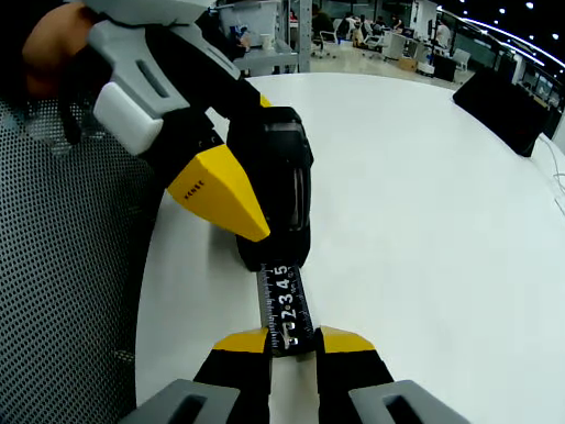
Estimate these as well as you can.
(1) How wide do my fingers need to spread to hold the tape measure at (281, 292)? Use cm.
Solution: 2.5 cm wide.
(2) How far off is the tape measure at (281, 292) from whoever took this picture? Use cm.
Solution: The tape measure at (281, 292) sits about 12.9 cm away.
